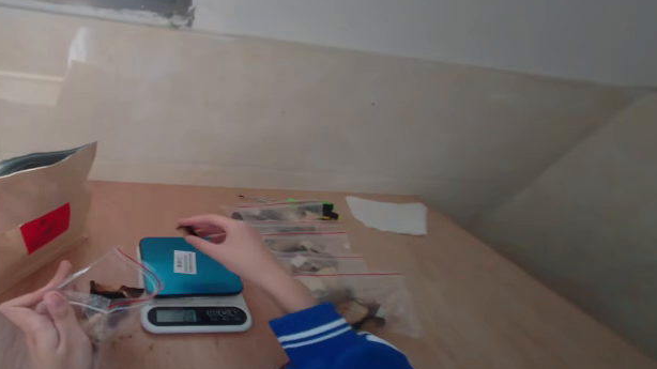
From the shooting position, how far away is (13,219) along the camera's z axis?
0.246 metres

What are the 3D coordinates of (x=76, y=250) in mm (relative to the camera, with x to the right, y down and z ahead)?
(-333, 129, 396)

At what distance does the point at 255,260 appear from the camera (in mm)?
341

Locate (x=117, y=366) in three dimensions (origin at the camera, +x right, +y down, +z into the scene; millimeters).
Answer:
(-195, 250, 294)

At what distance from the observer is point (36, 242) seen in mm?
292

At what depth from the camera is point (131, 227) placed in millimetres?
499

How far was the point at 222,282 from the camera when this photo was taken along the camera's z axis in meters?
0.434

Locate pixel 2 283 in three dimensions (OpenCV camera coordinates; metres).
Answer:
(-0.360, 0.163, 0.290)

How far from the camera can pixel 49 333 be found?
0.668ft

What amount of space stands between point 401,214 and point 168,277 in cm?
54.1

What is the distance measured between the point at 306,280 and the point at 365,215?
32.9 cm

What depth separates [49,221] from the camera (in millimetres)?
291

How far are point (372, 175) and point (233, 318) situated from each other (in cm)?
55.1

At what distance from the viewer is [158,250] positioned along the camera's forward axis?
17.13 inches

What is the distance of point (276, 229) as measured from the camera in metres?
0.586
